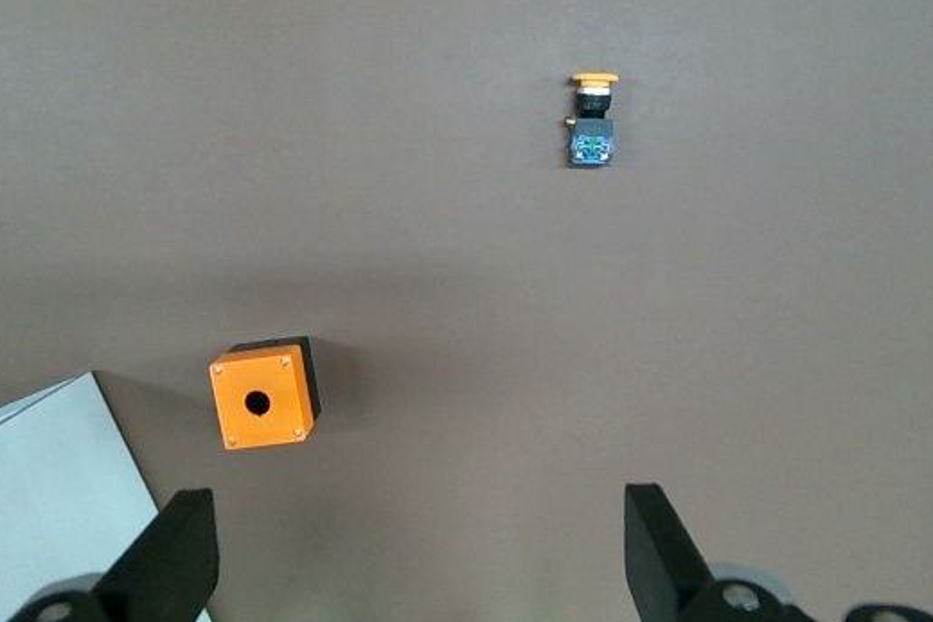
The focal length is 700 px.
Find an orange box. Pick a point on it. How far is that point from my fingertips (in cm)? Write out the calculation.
Where the fingertips would meet: at (420, 498), depth ≈ 16.4 cm
Orange box: at (265, 385), depth ≈ 58.6 cm
Forward = object depth − fingertip depth = 58.6 − 16.4 = 42.2 cm
Right of the fingertips ≈ -15.9 cm
Down from the fingertips ≈ 5.8 cm
Distance = √(forward² + right² + down²) = √(42.2² + (-15.9)² + 5.8²) = 45.5 cm
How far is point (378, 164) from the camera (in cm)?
61.9
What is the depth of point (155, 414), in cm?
65.6
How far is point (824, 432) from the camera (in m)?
0.65
